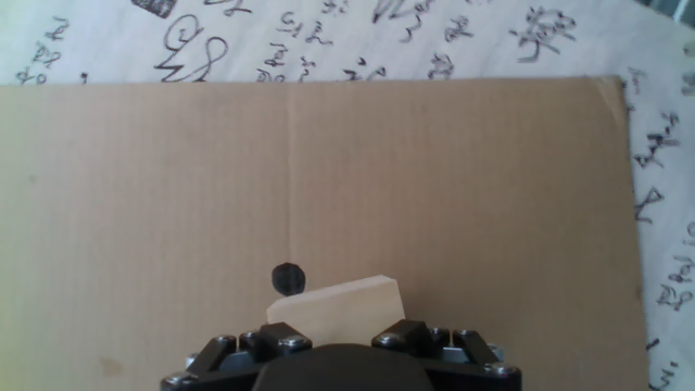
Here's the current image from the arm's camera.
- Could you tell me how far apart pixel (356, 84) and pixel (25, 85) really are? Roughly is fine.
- 22 cm
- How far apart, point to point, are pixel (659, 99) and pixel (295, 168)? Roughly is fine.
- 25 cm
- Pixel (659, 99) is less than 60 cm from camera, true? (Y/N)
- Y
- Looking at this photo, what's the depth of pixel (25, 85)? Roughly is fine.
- 33 cm
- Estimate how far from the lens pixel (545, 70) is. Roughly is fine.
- 34 cm
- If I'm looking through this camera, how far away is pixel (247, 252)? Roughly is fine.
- 31 cm
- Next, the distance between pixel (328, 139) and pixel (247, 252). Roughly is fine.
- 9 cm
